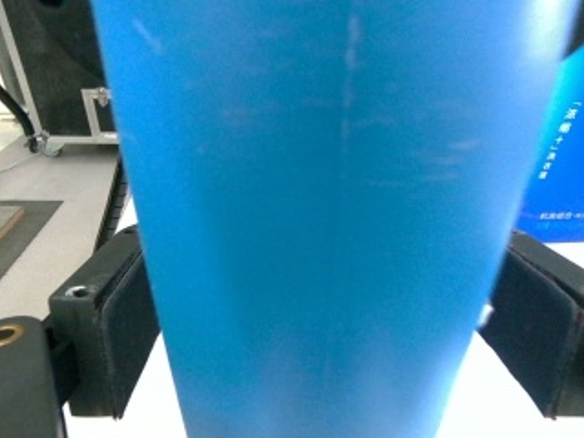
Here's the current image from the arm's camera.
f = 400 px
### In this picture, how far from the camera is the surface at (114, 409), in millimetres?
71 mm

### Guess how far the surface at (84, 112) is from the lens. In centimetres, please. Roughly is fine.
173 cm

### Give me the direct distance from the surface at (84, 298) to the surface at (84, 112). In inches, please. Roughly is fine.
77 in

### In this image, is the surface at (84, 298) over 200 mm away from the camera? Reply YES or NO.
NO

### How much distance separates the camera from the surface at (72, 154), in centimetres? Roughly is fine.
196 cm

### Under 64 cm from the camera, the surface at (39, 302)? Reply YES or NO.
NO

